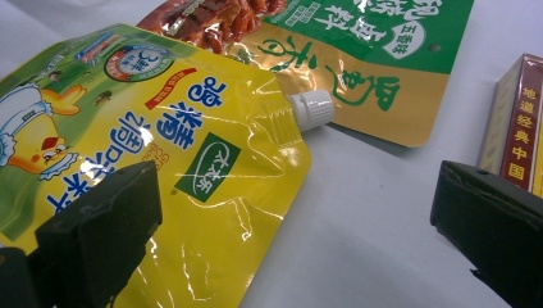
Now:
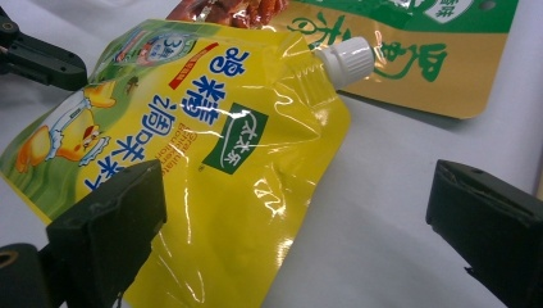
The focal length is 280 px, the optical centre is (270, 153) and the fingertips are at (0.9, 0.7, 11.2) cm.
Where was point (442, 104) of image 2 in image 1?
[393, 132]
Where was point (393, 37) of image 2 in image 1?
[354, 67]
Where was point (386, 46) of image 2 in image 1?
[347, 75]
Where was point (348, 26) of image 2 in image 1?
[315, 52]
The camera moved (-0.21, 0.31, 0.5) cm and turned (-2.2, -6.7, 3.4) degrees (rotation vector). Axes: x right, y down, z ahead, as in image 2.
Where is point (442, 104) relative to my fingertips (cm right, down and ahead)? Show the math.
In image 1: (393, 132)
Lens distortion: small
Without the rotation = (393, 132) rotated by (2.2, 6.7, -3.4) degrees = (433, 111)
Parallax in x = 433 − 442 = -9 px, too small to triangulate
Depth ≈ 14.2 cm
Right of the camera = (x − centre x) × depth / focal length = (442 − 270) × 14.2 / 280 = 8.7 cm
Down from the camera = (y − centre y) × depth / focal length = (104 − 153) × 14.2 / 280 = -2.5 cm
Offset = (right, down, depth) − fingertips = (8.7, -2.5, 14.2) − (0.9, 0.7, 11.2) = (7.8, -3.2, 3.0) cm
Between the fingers? no
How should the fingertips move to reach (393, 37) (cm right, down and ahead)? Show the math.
In image 1: (354, 67)
Lens distortion: small
Without the rotation = (354, 67) rotated by (2.2, 6.7, -3.4) degrees = (387, 45)
Parallax in y = 45 − 37 = 8 px, too small to triangulate
Depth ≈ 17.0 cm
Right of the camera = (x − centre x) × depth / focal length = (393 − 270) × 17.0 / 280 = 7.5 cm
Down from the camera = (y − centre y) × depth / focal length = (37 − 153) × 17.0 / 280 = -7.0 cm
Offset = (right, down, depth) − fingertips = (7.5, -7.0, 17.0) − (0.9, 0.7, 11.2) = (6.6, -7.7, 5.8) cm
Between the fingers? no
